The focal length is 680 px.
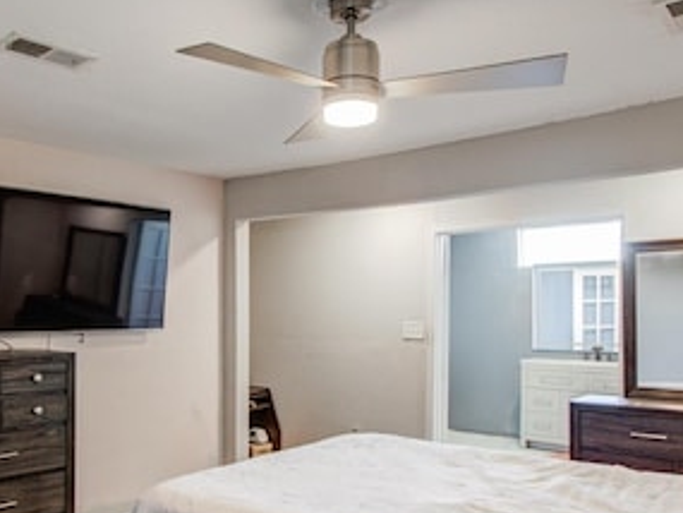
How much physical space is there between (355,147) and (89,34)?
192 cm

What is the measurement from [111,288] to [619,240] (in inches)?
124

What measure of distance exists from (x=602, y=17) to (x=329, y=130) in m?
0.93

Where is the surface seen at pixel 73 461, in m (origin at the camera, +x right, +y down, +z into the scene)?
(-1.40, 1.07, 3.32)

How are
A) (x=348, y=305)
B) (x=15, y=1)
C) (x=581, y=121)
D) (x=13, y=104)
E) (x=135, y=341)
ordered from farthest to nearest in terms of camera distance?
(x=348, y=305), (x=135, y=341), (x=581, y=121), (x=13, y=104), (x=15, y=1)

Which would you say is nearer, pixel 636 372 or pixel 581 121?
pixel 581 121

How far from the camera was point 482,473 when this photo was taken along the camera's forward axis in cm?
269

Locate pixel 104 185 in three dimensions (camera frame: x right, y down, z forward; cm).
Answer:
(-145, -43, 403)

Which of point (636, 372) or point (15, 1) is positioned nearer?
point (15, 1)

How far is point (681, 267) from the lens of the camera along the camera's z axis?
4.42 metres

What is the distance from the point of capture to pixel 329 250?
221 inches

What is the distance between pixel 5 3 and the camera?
6.67ft

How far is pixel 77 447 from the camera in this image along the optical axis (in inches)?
149

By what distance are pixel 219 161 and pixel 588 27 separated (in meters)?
2.37

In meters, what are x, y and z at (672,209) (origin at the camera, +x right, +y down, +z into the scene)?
(1.90, -0.25, 4.48)

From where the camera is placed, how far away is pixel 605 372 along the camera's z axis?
5.65m

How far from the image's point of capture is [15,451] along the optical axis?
3067 millimetres

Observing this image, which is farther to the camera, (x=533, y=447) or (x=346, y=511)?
(x=533, y=447)

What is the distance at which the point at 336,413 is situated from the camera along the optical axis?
17.8 feet

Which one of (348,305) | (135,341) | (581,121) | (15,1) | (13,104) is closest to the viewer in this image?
(15,1)

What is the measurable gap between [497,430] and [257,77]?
15.3ft

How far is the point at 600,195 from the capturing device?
186 inches

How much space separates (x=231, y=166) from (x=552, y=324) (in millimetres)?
3256
